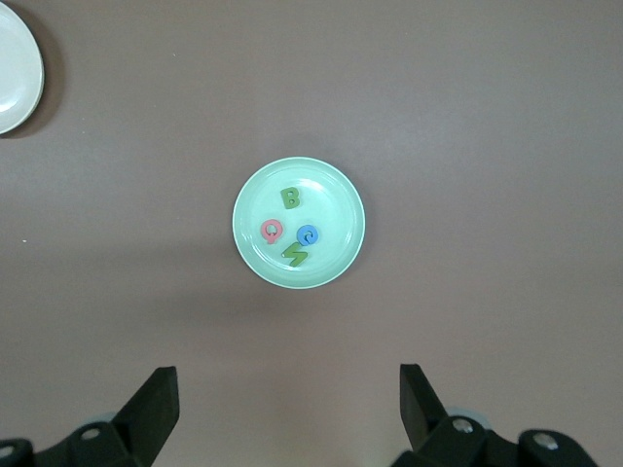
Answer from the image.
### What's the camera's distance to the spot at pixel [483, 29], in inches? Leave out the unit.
21.5

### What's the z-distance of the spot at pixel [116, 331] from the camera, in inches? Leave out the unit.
24.4

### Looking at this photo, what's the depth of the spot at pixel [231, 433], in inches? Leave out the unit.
25.1

